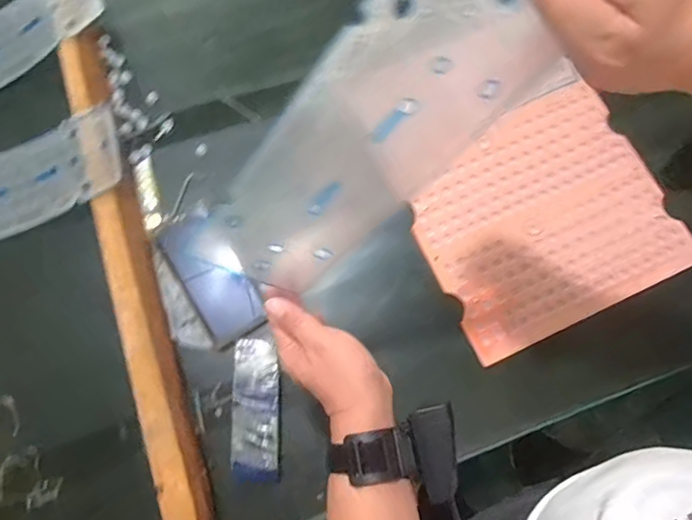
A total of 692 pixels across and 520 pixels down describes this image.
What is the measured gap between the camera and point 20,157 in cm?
59.9

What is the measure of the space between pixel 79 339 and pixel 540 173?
1.940 ft

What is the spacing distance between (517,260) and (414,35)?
0.375 m

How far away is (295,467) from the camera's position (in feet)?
1.761

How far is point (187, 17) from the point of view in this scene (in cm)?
67.1

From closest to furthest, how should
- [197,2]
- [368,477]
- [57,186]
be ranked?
[368,477] < [57,186] < [197,2]

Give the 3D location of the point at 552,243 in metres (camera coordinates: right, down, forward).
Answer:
(0.240, -0.019, 0.588)

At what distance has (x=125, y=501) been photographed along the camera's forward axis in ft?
1.830

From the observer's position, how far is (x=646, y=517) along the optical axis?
0.321m

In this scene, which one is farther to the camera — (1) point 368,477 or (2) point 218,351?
(2) point 218,351

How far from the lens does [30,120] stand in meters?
0.607

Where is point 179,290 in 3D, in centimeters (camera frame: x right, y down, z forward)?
(-18.7, 3.4, 56.4)

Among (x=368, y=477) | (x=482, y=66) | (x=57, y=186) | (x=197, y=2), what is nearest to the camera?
(x=482, y=66)

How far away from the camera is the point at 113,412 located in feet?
1.946

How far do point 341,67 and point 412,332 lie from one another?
0.384 meters

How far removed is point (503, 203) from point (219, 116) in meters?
0.363

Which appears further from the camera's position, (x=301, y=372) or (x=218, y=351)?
(x=218, y=351)

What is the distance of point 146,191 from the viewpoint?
1.965 feet

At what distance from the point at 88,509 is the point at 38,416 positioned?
4.38 inches

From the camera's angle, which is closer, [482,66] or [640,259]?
[482,66]

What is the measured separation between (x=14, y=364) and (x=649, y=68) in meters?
0.633

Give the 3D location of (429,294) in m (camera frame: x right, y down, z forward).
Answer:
(0.099, 0.041, 0.598)

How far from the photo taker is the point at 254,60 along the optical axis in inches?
26.02
